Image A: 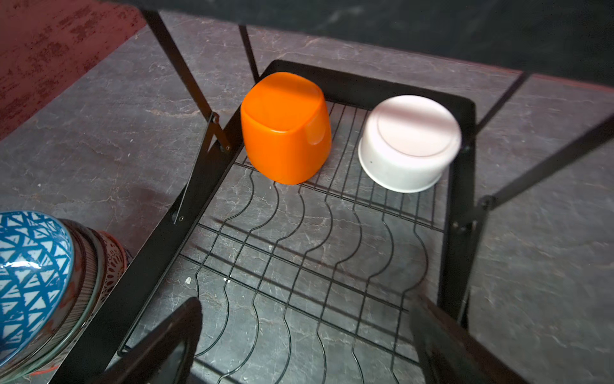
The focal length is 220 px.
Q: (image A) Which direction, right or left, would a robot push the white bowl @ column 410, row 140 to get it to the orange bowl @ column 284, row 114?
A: left
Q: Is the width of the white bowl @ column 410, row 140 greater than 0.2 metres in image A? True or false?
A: False.
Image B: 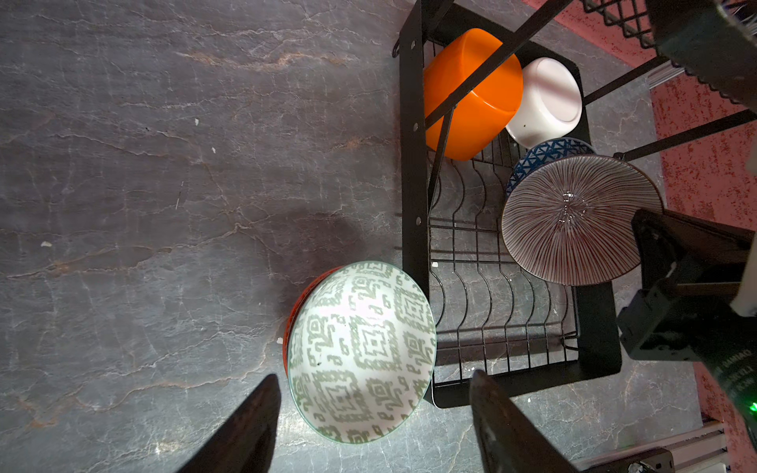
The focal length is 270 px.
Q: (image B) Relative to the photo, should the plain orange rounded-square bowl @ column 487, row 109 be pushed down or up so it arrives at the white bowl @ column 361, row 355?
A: down
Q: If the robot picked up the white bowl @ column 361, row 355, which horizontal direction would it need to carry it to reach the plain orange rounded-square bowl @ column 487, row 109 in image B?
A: right
